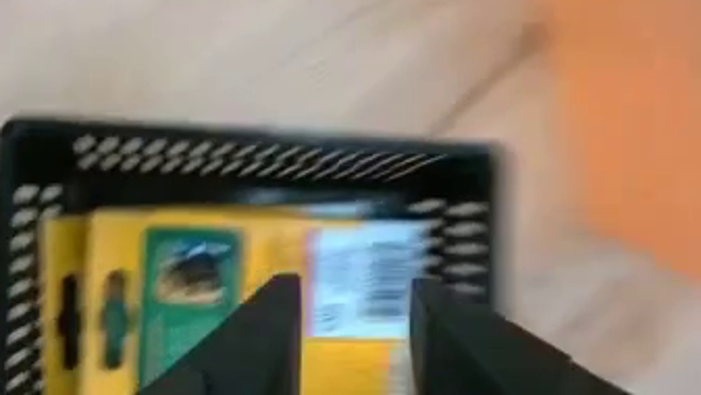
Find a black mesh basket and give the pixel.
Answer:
(246,146)

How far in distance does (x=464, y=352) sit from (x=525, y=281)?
0.699 ft

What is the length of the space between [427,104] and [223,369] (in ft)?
0.687

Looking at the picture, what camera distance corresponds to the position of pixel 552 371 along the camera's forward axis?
0.075 metres

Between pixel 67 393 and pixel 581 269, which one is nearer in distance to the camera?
pixel 67 393

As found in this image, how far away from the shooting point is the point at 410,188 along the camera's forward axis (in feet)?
0.796

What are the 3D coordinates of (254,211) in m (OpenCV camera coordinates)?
(-0.033, 0.005, 0.228)

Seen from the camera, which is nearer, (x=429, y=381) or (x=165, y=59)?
(x=429, y=381)

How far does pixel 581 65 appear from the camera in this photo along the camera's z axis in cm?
29.2

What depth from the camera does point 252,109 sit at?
0.248 metres

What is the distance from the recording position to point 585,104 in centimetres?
29.3

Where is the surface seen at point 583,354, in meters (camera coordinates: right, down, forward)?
(0.098, 0.066, 0.295)

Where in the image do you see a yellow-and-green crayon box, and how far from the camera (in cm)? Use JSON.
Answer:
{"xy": [186, 283], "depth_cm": 21.5}

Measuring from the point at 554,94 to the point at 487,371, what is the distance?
0.232m

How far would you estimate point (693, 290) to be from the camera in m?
0.312

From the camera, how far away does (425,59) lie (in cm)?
26.9

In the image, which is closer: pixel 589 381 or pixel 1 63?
pixel 589 381

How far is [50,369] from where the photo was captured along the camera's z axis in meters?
0.205

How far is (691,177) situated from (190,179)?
223 millimetres
